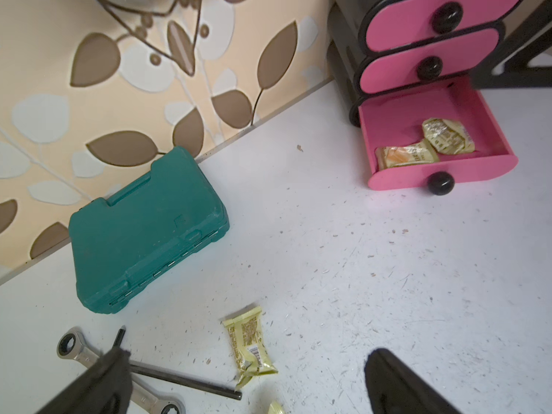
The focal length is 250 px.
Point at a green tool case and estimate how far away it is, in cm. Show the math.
Position in the image: (134, 233)
Opposite edges: (76, 275), (211, 186)
Apparent size = sqrt((211 - 76)**2 + (275 - 186)**2) = 162 px
True size ~ 23.9 cm
Depth = focal length * true size / apparent size = 250 * 23.9 / 162 = 36.9 cm
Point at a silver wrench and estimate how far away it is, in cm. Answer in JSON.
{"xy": [166, 411], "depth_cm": 29.9}
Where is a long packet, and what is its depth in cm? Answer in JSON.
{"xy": [254, 365], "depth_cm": 29.5}
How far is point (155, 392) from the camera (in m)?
0.318
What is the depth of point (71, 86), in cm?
36.0
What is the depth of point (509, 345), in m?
0.261
